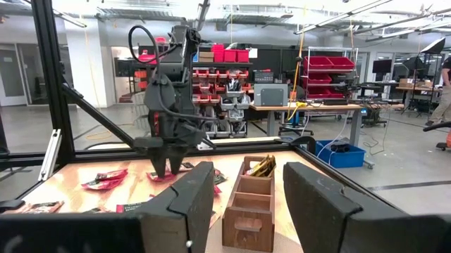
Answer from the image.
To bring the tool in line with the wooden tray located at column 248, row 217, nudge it right.
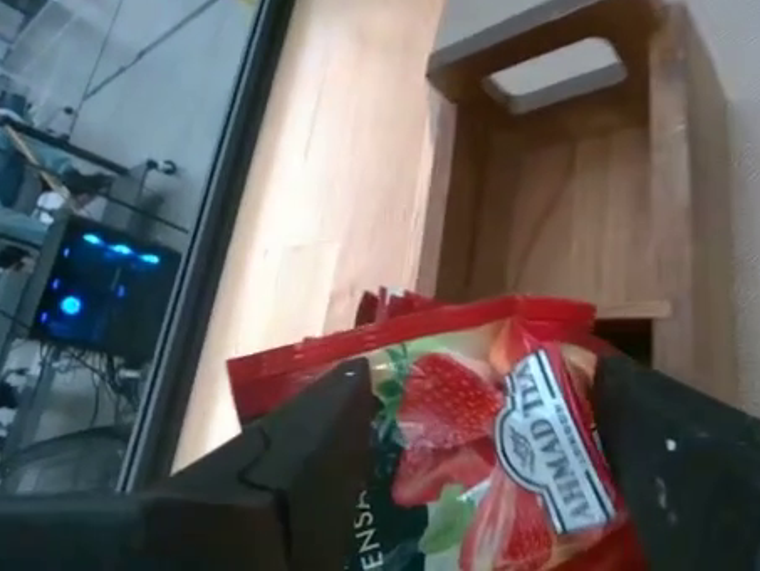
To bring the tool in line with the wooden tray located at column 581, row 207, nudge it right.
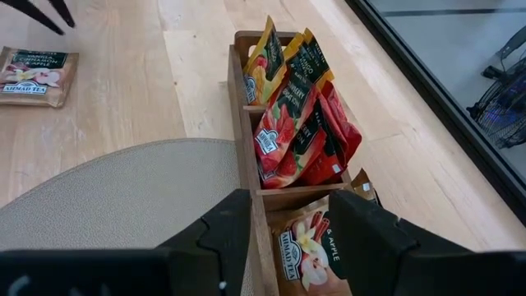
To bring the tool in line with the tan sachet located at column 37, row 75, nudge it left.
